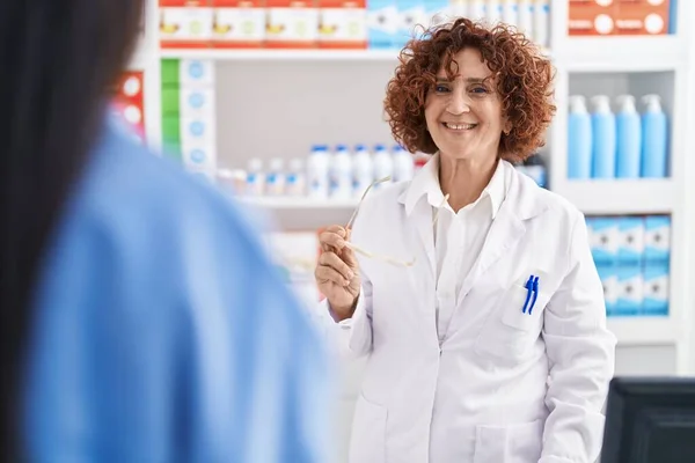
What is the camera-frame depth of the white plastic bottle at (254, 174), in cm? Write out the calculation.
Edge pixels: (255, 157), (255, 195)
Real size parallel to the image plane ~ 13.7 cm
Size in the image = 195 - 157 = 38 px
Focal length ~ 900 px
Depth = focal length * real size / size in the image = 900 * 13.7 / 38 = 324.5 cm
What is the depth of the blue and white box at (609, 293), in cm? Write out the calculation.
Edge pixels: (602, 265), (612, 314)
Real size parallel to the image plane ~ 18.0 cm
Size in the image = sqrt((612 - 602)**2 + (314 - 265)**2) = 50 px
Depth = focal length * real size / size in the image = 900 * 18.0 / 50 = 324.0 cm
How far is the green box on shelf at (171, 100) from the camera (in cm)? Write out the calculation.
Edge pixels: (170, 85), (170, 115)
Real size parallel to the image plane ~ 10.6 cm
Size in the image = 115 - 85 = 30 px
Depth = focal length * real size / size in the image = 900 * 10.6 / 30 = 318.0 cm
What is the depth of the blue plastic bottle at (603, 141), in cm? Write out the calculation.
Edge pixels: (603, 94), (604, 179)
Real size parallel to the image plane ~ 29.9 cm
Size in the image = sqrt((604 - 603)**2 + (179 - 94)**2) = 85 px
Depth = focal length * real size / size in the image = 900 * 29.9 / 85 = 316.6 cm
